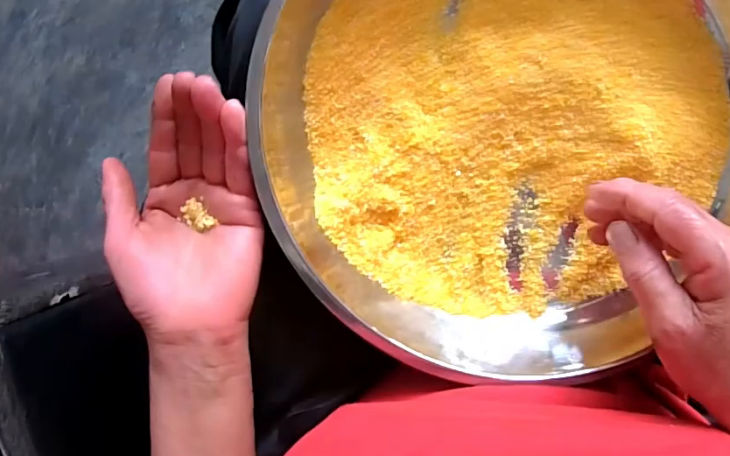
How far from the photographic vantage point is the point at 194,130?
10.42 inches

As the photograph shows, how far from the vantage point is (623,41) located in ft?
0.855

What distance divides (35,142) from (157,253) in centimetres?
78.6

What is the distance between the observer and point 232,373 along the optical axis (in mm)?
273

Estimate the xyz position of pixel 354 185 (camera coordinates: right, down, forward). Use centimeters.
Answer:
(-0.6, -2.3, 28.9)

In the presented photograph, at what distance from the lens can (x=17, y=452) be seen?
0.251m

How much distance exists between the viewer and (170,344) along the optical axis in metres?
0.264

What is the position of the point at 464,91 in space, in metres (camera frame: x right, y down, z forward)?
(0.052, -0.074, 0.280)

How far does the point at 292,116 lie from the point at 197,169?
57mm

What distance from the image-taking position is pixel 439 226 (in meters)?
0.302

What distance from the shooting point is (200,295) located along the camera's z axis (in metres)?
0.263

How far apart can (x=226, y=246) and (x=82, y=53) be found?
2.489ft

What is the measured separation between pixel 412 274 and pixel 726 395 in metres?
0.180

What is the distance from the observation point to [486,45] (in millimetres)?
274

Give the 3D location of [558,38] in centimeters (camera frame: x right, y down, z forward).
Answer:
(10.0, -10.4, 26.5)

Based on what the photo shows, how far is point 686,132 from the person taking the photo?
0.263 meters
